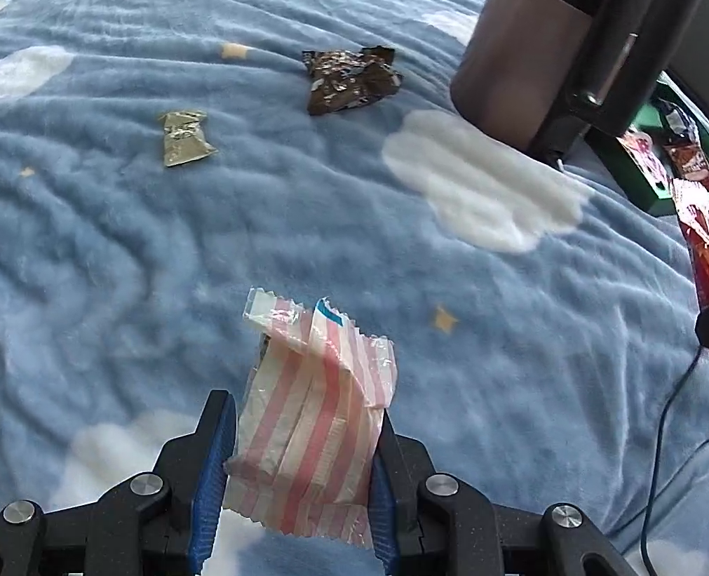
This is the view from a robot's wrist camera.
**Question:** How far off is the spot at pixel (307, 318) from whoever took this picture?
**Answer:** 4.2 inches

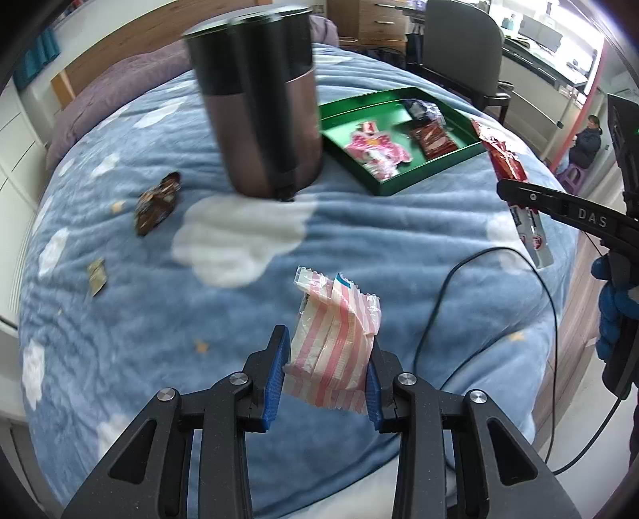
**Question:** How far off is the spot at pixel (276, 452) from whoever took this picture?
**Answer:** 6.9 inches

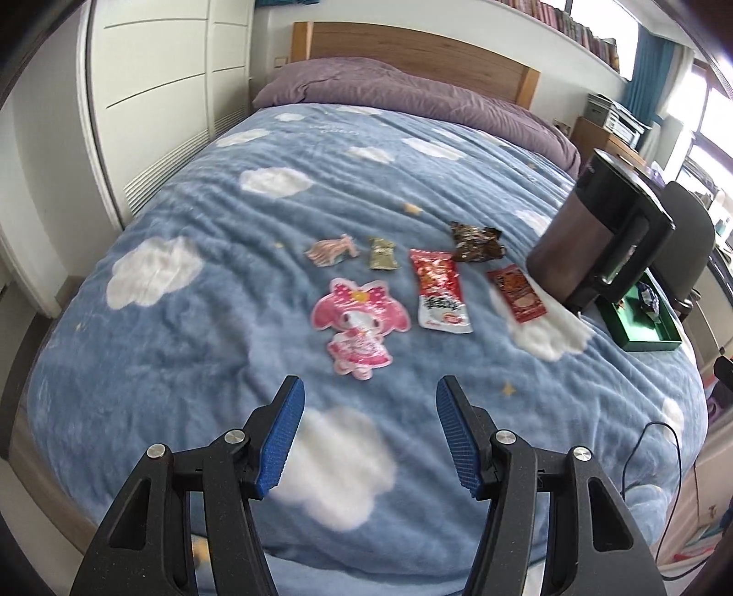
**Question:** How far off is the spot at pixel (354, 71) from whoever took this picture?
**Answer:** 39.8 inches

